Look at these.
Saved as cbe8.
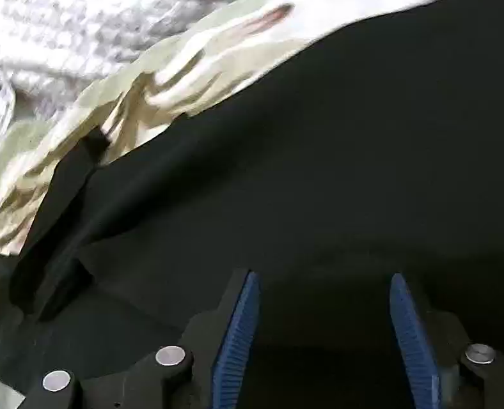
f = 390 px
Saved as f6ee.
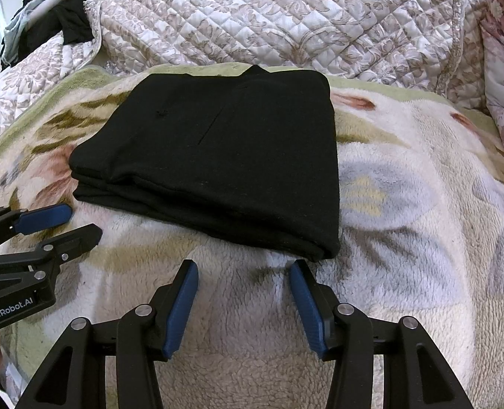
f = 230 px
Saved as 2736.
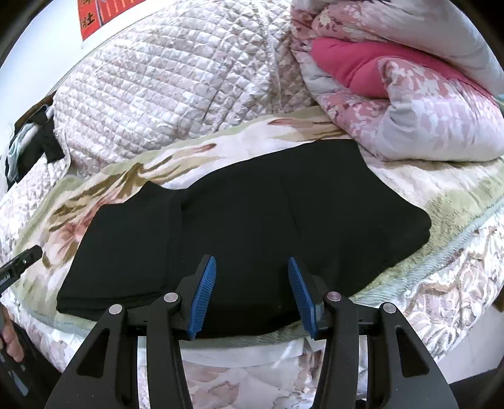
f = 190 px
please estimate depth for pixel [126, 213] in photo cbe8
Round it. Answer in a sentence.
Pixel [126, 213] in photo cbe8 sits about 24 centimeters away.

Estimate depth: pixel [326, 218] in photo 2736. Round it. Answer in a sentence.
It's roughly 14 centimeters from the lens.

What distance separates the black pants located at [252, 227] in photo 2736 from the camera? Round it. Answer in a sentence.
I'd estimate 16 centimeters.

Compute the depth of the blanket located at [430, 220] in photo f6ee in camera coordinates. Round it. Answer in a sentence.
It's about 13 centimeters away.

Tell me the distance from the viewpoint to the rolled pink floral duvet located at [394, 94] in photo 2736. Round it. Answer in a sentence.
The rolled pink floral duvet located at [394, 94] in photo 2736 sits about 15 centimeters away.

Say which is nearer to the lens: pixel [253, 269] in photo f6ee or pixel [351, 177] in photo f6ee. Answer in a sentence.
I'd say pixel [253, 269] in photo f6ee.

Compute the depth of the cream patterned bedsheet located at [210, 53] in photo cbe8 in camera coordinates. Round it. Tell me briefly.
Around 36 centimeters.

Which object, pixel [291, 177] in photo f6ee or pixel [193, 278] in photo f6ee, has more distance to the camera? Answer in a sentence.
Pixel [291, 177] in photo f6ee is the more distant one.

